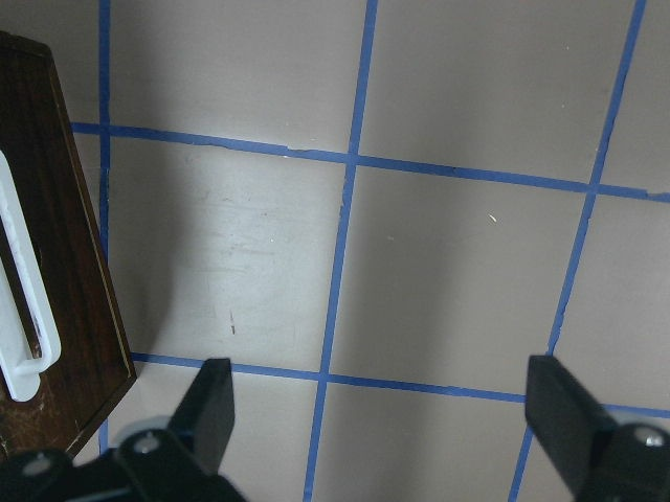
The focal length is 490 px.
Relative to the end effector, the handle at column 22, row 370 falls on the left.
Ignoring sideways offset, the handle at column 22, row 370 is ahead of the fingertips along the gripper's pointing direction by 16 centimeters.
